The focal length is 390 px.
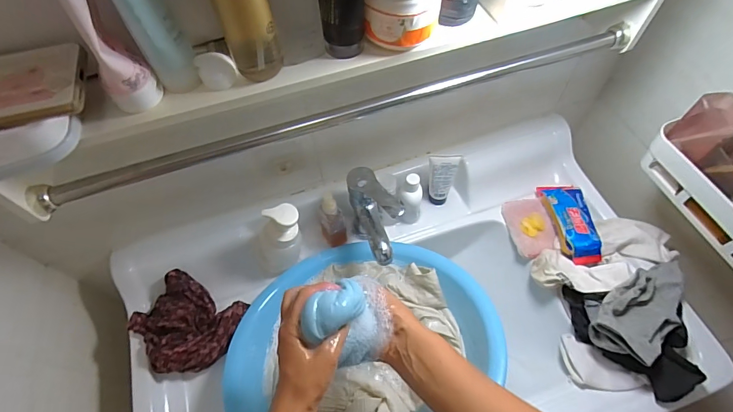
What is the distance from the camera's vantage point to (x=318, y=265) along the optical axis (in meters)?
0.664

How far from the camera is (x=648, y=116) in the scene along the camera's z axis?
64.8 centimetres

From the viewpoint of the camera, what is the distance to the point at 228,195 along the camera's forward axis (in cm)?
64.9

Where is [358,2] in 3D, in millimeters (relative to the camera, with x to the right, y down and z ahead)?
(-7, -173, 332)

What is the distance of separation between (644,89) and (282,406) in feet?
2.339

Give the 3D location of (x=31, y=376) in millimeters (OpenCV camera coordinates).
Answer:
(-441, 225, 515)

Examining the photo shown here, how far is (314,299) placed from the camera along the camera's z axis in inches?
15.22

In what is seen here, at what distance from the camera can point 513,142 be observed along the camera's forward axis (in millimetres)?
734

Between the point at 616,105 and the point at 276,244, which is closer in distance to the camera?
the point at 276,244

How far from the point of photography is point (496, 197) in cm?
73.1

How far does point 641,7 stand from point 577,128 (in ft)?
1.251

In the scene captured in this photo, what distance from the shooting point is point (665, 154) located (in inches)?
20.54

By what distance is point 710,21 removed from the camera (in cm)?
52.2

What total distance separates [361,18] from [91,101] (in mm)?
249

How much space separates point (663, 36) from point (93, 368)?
1.036 metres

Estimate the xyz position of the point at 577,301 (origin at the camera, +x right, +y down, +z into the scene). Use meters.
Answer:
(0.327, 0.149, 0.606)

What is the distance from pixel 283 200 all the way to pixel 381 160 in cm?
18.3

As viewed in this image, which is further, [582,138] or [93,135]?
[582,138]

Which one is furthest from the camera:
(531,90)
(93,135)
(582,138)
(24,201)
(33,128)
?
(582,138)

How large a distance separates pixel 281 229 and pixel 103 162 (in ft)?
0.786

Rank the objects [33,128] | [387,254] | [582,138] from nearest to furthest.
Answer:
[33,128]
[387,254]
[582,138]

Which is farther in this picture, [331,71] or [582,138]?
[582,138]

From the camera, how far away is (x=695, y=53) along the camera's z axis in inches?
21.51
